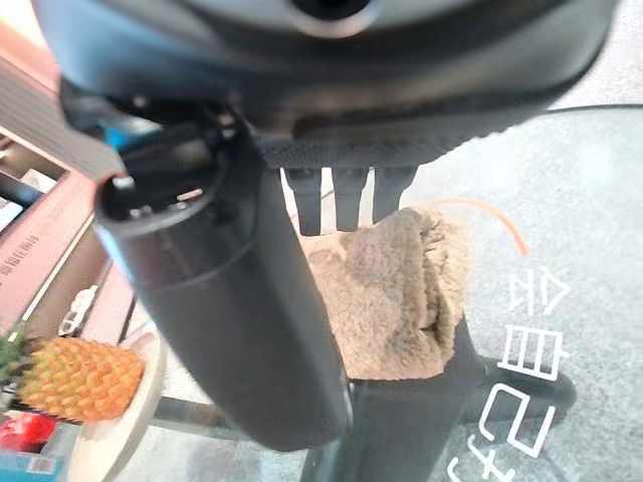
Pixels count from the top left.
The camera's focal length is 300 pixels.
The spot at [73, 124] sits 5 centimeters from the camera.
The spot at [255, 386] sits 7 centimeters from the camera.
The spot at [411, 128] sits 6 centimeters from the camera.
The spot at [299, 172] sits 9 centimeters from the camera.
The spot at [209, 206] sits 5 centimeters from the camera.
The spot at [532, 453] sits 13 centimeters from the camera.
